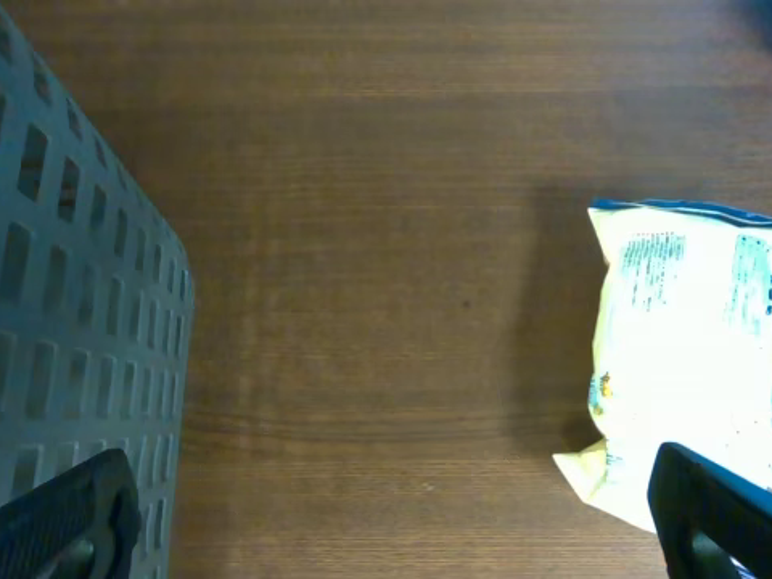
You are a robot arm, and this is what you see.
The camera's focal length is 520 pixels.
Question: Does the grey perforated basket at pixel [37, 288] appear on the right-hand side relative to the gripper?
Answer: nope

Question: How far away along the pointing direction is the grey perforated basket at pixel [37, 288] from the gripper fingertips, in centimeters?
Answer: Something like 9.4 centimeters.

